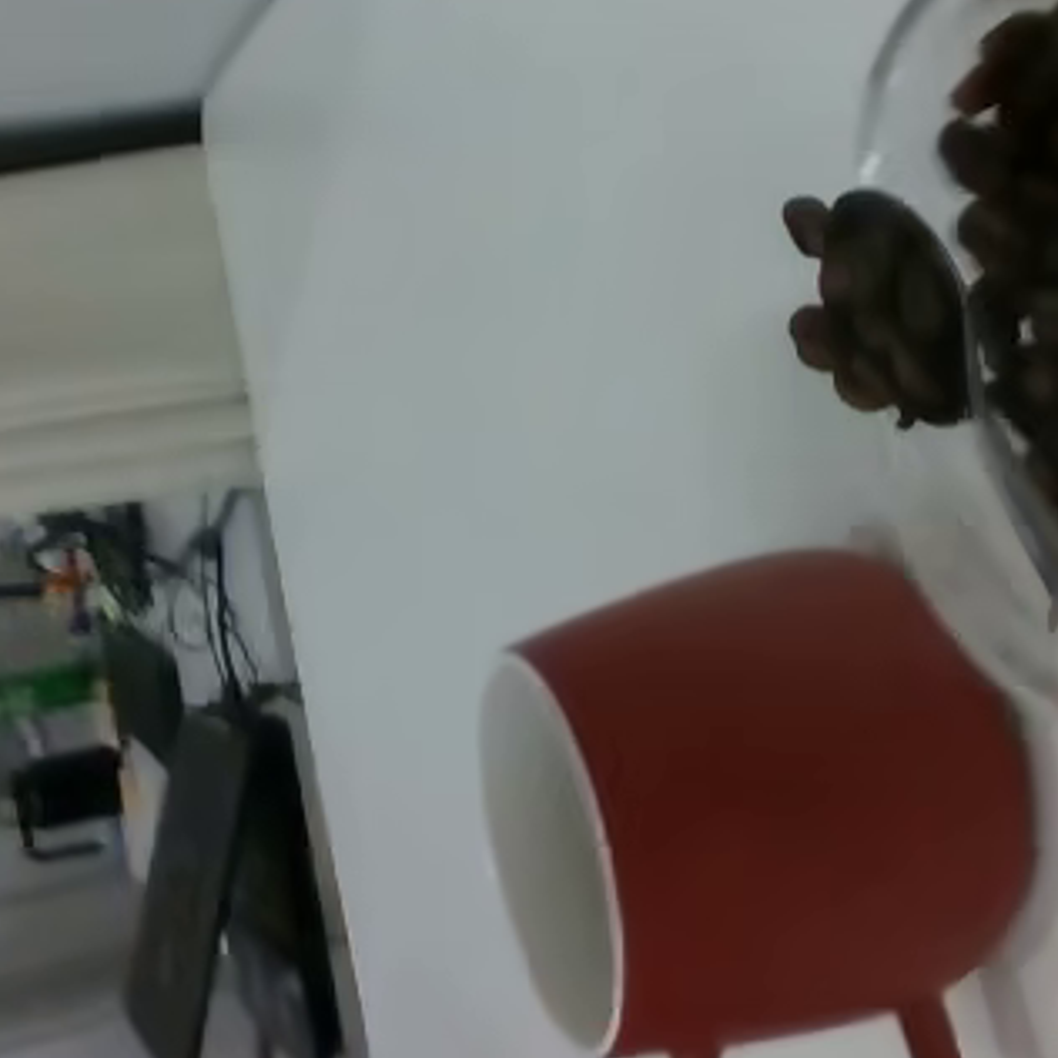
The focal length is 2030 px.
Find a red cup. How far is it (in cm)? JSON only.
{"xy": [765, 825], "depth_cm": 36.4}
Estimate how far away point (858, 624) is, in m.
0.388
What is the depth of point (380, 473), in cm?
81.5
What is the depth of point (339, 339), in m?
0.838
